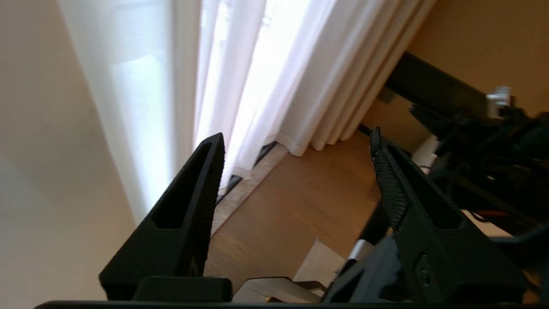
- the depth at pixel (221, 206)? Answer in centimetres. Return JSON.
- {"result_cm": 139.0}
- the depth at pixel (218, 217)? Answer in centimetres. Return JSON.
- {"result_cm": 135.0}
